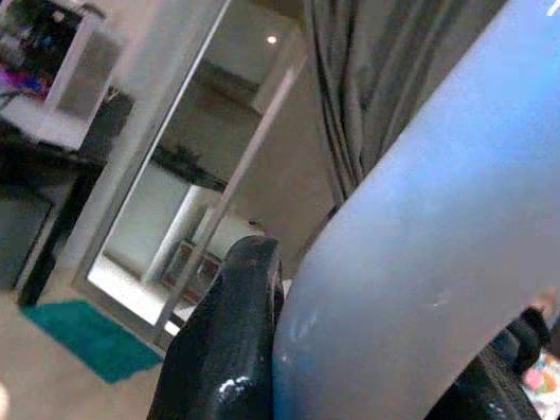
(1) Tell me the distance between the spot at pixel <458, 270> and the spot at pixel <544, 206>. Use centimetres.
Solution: Somewhere around 1.4cm.
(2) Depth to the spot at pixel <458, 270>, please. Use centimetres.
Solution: The camera is 6.2cm from the spot at pixel <458, 270>.
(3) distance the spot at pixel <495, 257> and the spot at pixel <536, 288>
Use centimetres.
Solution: Straight line: 0.8cm.
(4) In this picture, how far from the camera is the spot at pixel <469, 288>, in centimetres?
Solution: 6.2cm.
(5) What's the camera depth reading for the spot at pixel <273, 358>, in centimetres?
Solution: That's 6.0cm.
